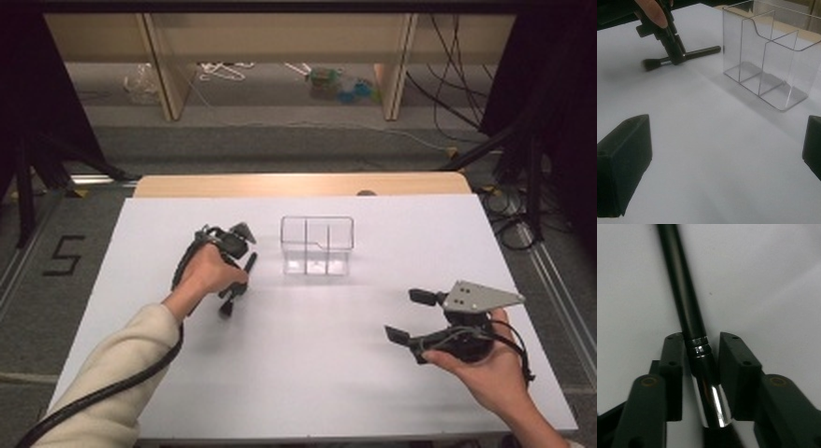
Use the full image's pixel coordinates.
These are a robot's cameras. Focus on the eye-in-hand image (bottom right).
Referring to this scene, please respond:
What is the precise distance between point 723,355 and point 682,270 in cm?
5.0

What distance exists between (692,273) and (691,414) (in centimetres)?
8.0

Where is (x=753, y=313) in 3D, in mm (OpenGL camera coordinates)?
(24, 13, -116)

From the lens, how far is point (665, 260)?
107 mm

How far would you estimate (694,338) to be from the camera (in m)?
0.091

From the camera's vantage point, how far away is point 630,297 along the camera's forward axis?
0.107 m

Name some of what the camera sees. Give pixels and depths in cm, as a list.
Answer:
- makeup brush [683, 294]: 9.6 cm

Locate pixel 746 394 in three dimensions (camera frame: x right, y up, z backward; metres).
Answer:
(0.013, -0.021, -0.074)

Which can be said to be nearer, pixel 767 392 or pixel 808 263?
pixel 767 392

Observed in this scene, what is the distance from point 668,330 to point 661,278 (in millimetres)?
28

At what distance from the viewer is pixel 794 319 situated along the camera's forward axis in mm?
120

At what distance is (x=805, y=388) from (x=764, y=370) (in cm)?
2.7

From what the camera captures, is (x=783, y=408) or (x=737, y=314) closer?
(x=783, y=408)

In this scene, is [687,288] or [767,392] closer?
[767,392]

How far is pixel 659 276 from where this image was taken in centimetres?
10.8

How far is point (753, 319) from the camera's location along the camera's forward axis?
0.382 feet

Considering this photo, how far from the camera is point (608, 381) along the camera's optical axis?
107mm

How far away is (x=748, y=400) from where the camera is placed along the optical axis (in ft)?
0.245
